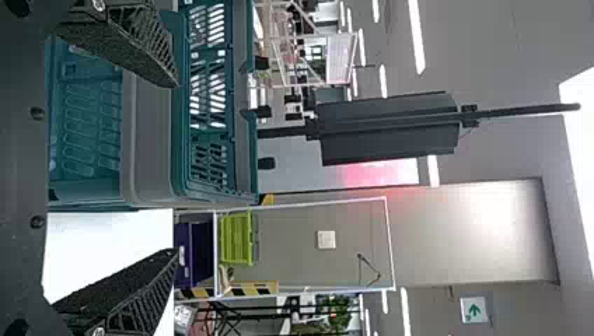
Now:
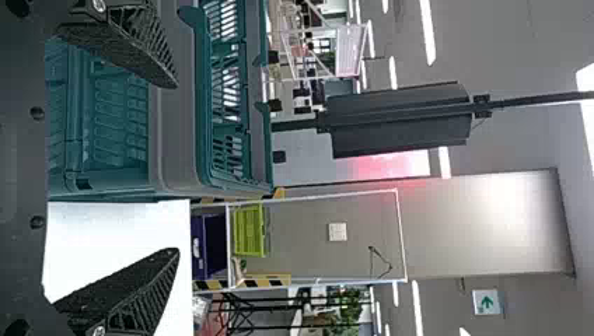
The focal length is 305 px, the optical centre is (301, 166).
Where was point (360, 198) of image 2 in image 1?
[350, 205]
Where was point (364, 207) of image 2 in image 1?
[354, 215]
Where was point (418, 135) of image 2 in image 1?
[407, 143]
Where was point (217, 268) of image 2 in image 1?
[204, 276]
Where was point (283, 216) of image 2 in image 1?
[272, 223]
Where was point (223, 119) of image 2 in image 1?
[207, 126]
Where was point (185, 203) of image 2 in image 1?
[167, 212]
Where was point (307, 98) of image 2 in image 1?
[298, 105]
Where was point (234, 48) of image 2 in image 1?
[221, 53]
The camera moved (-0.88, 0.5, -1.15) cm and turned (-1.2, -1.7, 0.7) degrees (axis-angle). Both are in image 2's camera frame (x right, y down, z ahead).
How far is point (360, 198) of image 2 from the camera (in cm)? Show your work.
Match in image 1: (350, 205)
Lens distortion: small
Corrected for the turn = (350, 205) rotated by (1.2, 1.7, -0.7) degrees = (360, 198)
Parallax in x = 360 − 360 = 0 px, too small to triangulate
Depth by eye ≈ 222.5 cm
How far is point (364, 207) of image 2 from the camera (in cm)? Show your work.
Match in image 1: (354, 215)
Lens distortion: small
Corrected for the turn = (354, 215) rotated by (1.2, 1.7, -0.7) degrees = (364, 208)
Parallax in y = 208 − 207 = 1 px, too small to triangulate
Depth by eye ≈ 221.1 cm
